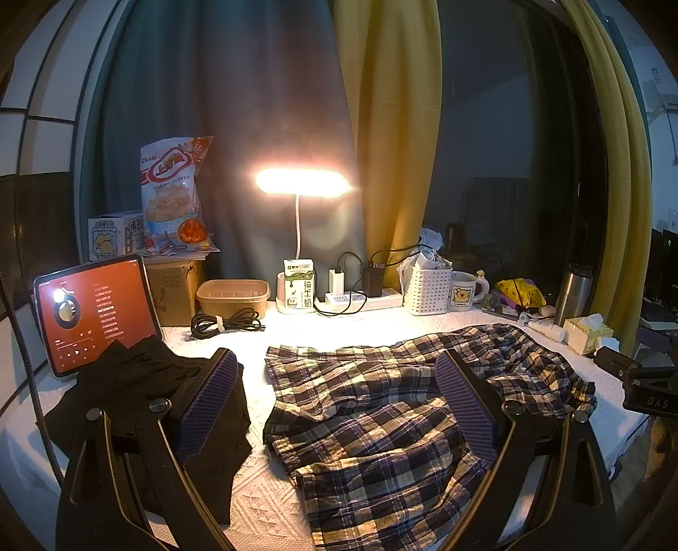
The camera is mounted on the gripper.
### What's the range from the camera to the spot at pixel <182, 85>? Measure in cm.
50 centimetres

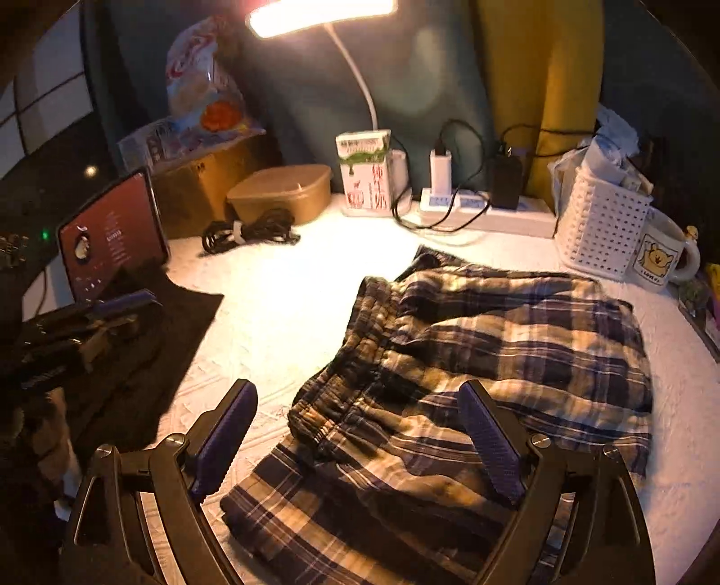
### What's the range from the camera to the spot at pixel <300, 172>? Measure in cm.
40 centimetres

